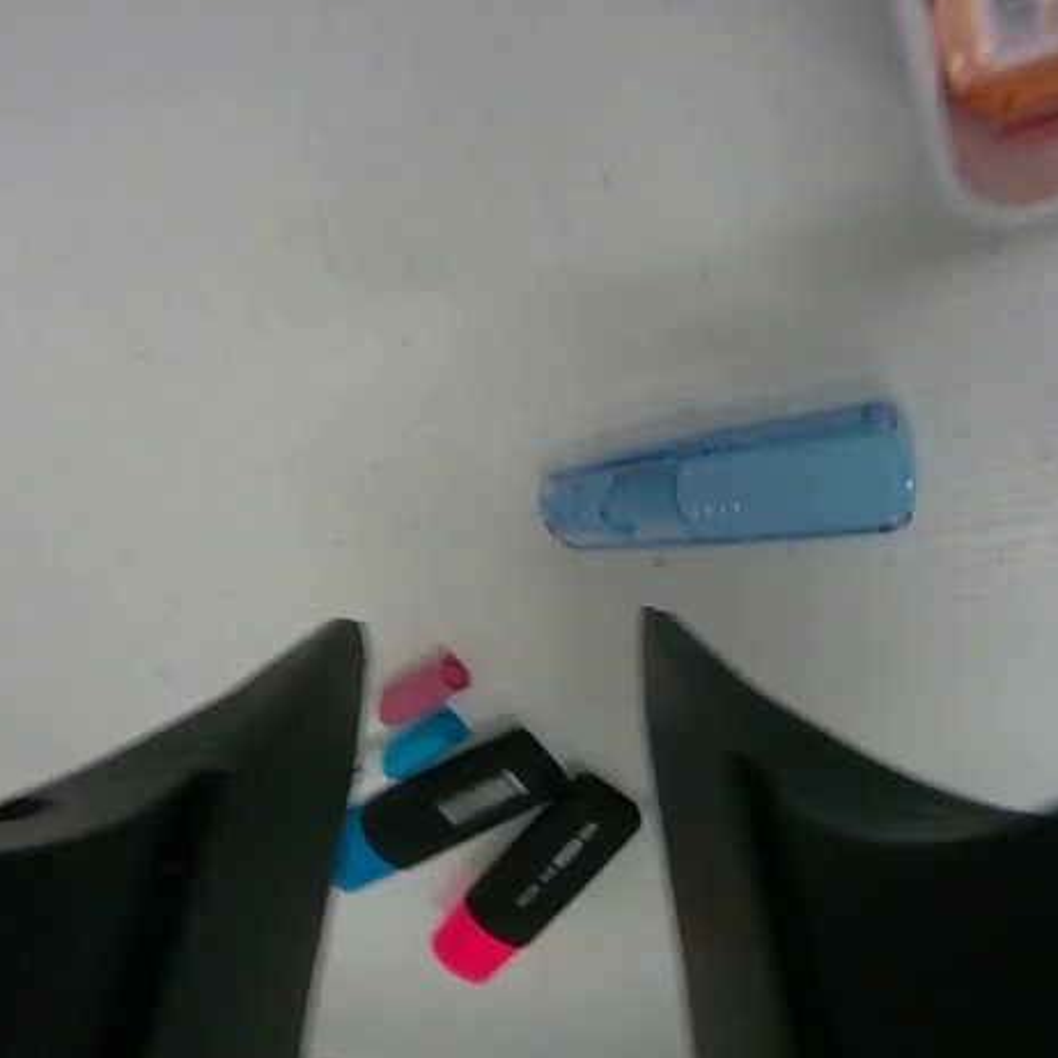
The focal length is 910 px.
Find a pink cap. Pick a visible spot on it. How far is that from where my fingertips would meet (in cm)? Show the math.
Where the fingertips would meet: at (502, 636), depth ≈ 14.9 cm
Pink cap: at (467, 948), depth ≈ 29.9 cm
Ahead = object depth − fingertip depth = 29.9 − 14.9 = 15.0 cm
Right of the fingertips ≈ -1.7 cm
Down from the fingertips ≈ 12.3 cm
Distance = √(ahead² + right² + down²) = √(15.0² + (-1.7)² + 12.3²) = 19.5 cm
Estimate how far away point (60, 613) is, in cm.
31.6
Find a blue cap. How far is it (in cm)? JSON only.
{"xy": [441, 730], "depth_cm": 26.8}
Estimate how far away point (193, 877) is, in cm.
7.3
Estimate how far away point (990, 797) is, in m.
0.220
